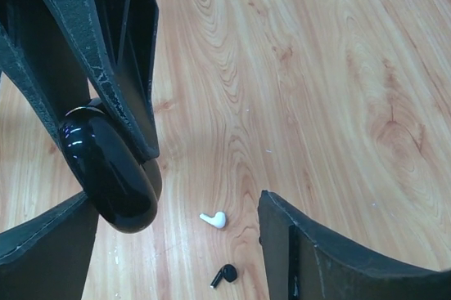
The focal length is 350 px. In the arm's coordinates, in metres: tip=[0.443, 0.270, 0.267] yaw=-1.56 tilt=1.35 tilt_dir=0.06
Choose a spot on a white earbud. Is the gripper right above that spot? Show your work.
White earbud: at (217, 221)
Where the gripper would land: (231, 279)
Offset right in the picture ≈ -0.012 m
Offset up in the picture ≈ 0.061 m
Picture right, in the arm's axes = (cos(yaw), sin(yaw)) = (cos(-1.56), sin(-1.56)) = (0.011, -1.000)
Picture up, in the arm's axes = (-sin(yaw), cos(yaw)) = (1.000, 0.011)
Move = offset right × picture right + offset up × picture up = -0.012 × (0.011, -1.000) + 0.061 × (1.000, 0.011) = (0.061, 0.013) m
New position = tip + move = (0.443, 0.270) + (0.061, 0.013) = (0.504, 0.283) m
Length of the move = √(0.061² + 0.013²) = 0.062 m
Lined up (within 0.02 m)? 0.062 ≥ 0.02, so no
